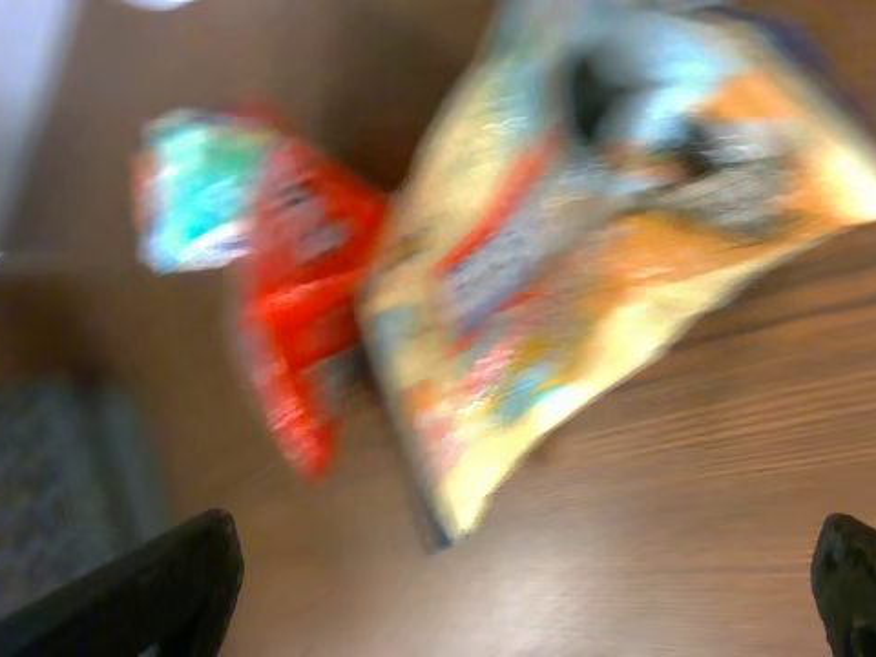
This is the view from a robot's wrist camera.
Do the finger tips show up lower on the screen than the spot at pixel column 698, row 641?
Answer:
No
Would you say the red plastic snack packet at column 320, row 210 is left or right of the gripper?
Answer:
Left
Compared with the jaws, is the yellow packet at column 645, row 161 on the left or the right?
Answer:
Right
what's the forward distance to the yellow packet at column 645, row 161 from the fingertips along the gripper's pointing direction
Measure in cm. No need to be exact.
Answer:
Approx. 6 cm
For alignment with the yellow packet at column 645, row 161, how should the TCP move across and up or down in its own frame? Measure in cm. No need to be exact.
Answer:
Right: 3 cm, then up: 5 cm
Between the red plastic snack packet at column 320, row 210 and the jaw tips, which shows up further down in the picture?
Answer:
The jaw tips
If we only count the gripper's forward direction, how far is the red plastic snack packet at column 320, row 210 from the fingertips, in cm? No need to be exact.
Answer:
Approx. 17 cm
